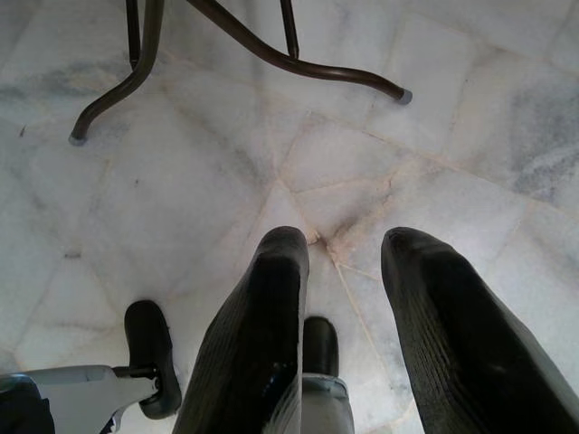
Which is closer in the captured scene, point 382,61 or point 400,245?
point 400,245

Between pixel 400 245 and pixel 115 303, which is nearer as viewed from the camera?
pixel 400 245

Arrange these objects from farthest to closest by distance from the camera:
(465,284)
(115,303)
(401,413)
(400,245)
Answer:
(115,303) → (401,413) → (400,245) → (465,284)

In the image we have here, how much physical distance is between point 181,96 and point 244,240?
31.6 centimetres

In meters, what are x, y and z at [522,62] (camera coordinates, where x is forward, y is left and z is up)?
(0.690, -0.437, 0.286)

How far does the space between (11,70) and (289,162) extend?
647 millimetres

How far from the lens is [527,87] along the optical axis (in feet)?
2.230

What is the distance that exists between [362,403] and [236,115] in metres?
0.560

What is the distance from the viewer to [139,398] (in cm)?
50.5

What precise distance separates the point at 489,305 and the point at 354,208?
601 millimetres

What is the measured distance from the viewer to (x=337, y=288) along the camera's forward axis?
635 mm

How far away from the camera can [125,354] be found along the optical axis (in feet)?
2.125

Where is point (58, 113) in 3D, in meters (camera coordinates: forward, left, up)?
(0.736, 0.479, 0.204)

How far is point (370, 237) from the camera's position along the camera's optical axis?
0.648 metres

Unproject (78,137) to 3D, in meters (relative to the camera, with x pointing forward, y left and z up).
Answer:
(0.696, 0.414, 0.145)

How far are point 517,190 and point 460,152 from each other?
0.118 metres

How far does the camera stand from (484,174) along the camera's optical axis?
65.4 cm

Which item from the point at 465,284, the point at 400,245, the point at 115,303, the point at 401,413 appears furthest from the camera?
the point at 115,303

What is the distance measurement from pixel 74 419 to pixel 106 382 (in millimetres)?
64

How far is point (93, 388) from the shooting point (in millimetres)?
407

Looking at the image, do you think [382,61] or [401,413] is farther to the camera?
[382,61]

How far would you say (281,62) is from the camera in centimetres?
53.1

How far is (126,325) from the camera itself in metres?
0.642
